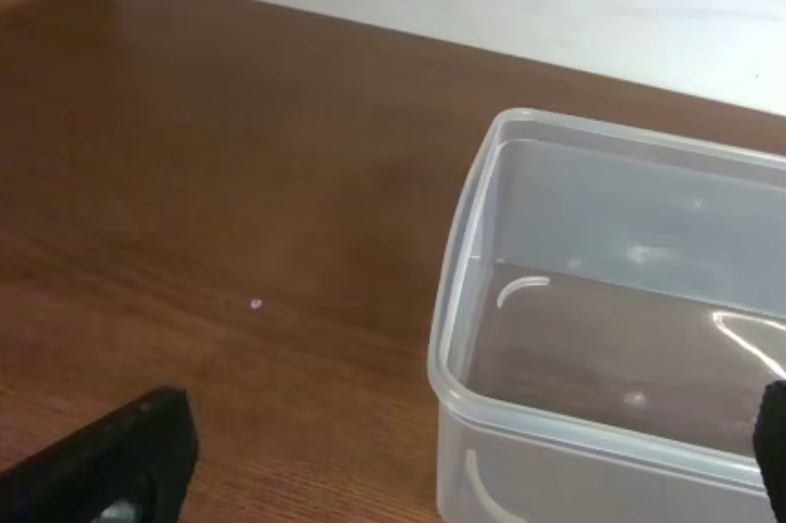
Q1. How far does the TCP still need to travel forward to reach the level of the container at (680, 269)?
(1) 40 cm
(2) 115 cm
(3) 24 cm
(4) 68 cm
A1. (3) 24 cm

Q2. I'm aiming for the container at (680, 269): left or right from here?
(1) right
(2) left
A2. (1) right

